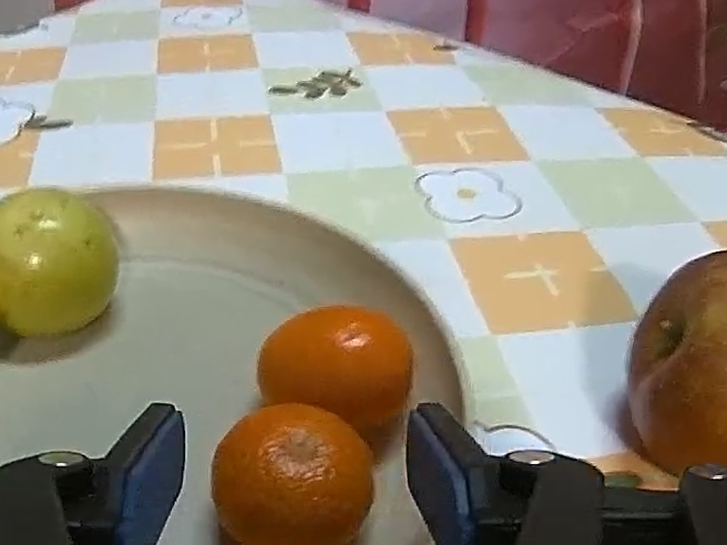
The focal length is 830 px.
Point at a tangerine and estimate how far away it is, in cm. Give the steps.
Pixel: (292, 480)
Opposite edges: (211, 482), (372, 482)
Apparent size = 372 - 211 = 161 px
Actual size ≈ 3.7 cm
Depth = focal length × actual size / apparent size = 830 × 3.7 / 161 = 19.1 cm
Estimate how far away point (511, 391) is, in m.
0.238
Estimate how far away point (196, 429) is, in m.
0.223
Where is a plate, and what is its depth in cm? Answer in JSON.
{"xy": [217, 269], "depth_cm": 27.5}
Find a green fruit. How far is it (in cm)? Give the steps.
Pixel: (39, 249)
Opposite edges: (43, 188), (43, 335)
Apparent size = 335 - 188 = 147 px
Actual size ≈ 4.5 cm
Depth = focal length × actual size / apparent size = 830 × 4.5 / 147 = 25.4 cm
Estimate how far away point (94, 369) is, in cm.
24.2
